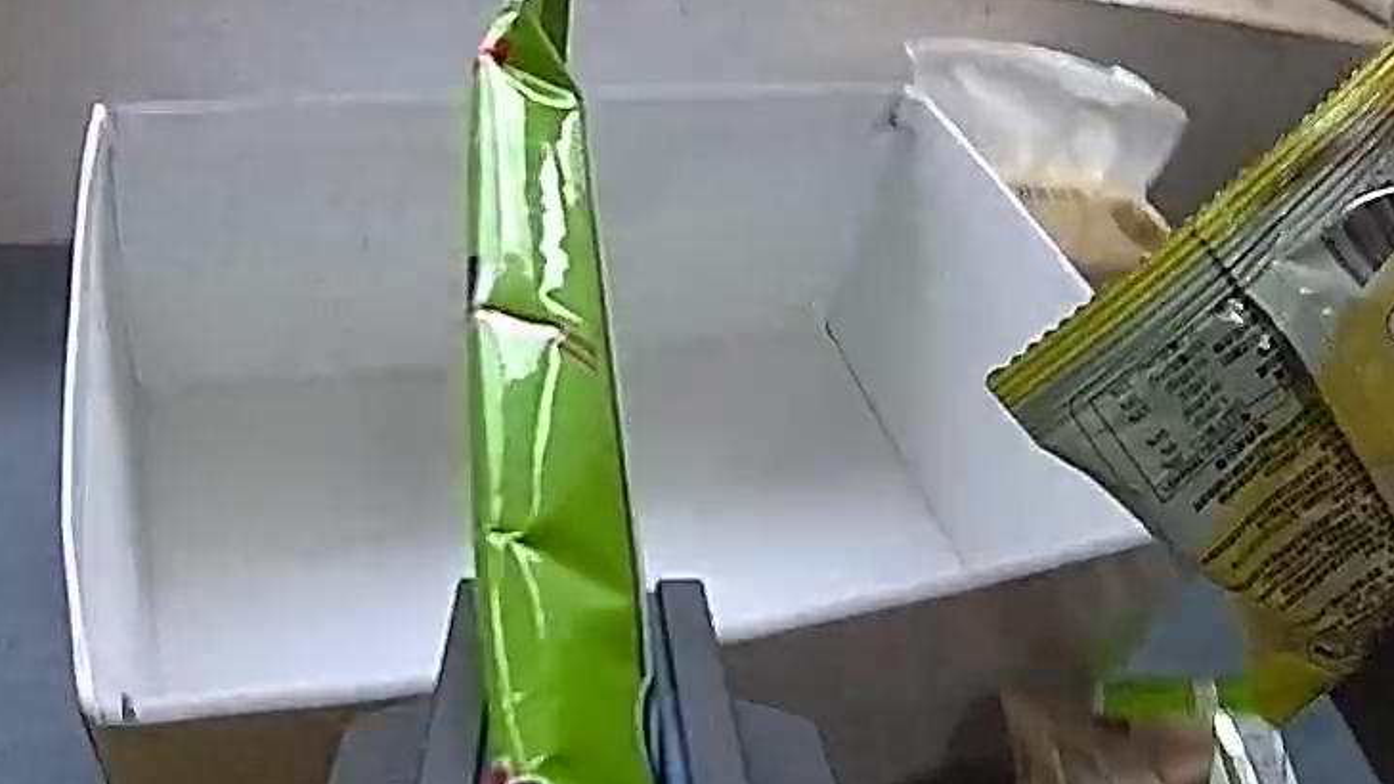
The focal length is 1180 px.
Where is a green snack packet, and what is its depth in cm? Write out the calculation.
Location: (549, 366)
Edge pixels: (468, 457), (622, 444)
Span in pixels = √((622 - 468)² + (457 - 444)²) = 155 px
Physical span ≈ 1.5 cm
Depth = focal length · physical span / span in pixels = 1180 · 1.5 / 155 = 11.4 cm
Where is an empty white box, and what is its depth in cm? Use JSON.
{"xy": [297, 480], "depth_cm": 38.3}
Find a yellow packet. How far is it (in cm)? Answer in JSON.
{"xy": [1272, 366], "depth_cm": 17.4}
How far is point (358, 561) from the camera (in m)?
0.362
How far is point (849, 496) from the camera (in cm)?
42.5
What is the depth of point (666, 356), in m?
0.463
